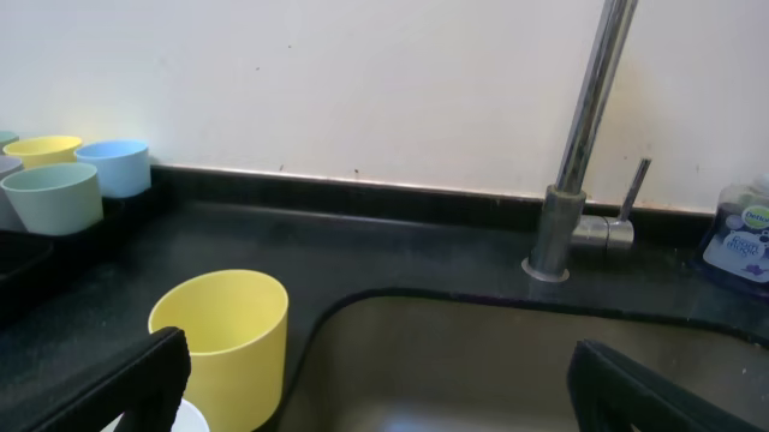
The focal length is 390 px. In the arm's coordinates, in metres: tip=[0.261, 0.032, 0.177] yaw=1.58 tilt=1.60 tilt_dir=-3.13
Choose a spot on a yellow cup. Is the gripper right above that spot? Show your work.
Yellow cup: at (228, 306)
Spot straight below the gripper: below the image
Offset right in the image: about -0.104 m
Offset up in the image: about 0.131 m
Image right, in the arm's axes = (cos(yaw), sin(yaw)) = (cos(1.58), sin(1.58)) = (-0.009, 1.000)
Image up, in the arm's axes = (-sin(yaw), cos(yaw)) = (-1.000, -0.009)
Move = offset right * image right + offset up * image up = -0.104 * (-0.009, 1.000) + 0.131 * (-1.000, -0.009) = (-0.130, -0.105) m
New position = tip + move = (0.261, 0.032) + (-0.130, -0.105) = (0.131, -0.073) m
Length of the move = sqrt((-0.130)^2 + (-0.105)^2) = 0.167 m
Lined up (within 0.02 m)? 0.167 >= 0.02, so no
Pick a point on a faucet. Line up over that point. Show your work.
Faucet: at (570, 228)
Spot straight below the gripper: below the image
Offset right in the image: about 0.173 m
Offset up in the image: about 0.256 m
Image right, in the arm's axes = (cos(yaw), sin(yaw)) = (cos(1.58), sin(1.58)) = (-0.009, 1.000)
Image up, in the arm's axes = (-sin(yaw), cos(yaw)) = (-1.000, -0.009)
Move = offset right * image right + offset up * image up = 0.173 * (-0.009, 1.000) + 0.256 * (-1.000, -0.009) = (-0.258, 0.171) m
New position = tip + move = (0.261, 0.032) + (-0.258, 0.171) = (0.003, 0.203) m
Length of the move = sqrt((-0.258)^2 + 0.171^2) = 0.310 m
Lined up before moving (within 0.02 m)? 0.310 >= 0.02, so no
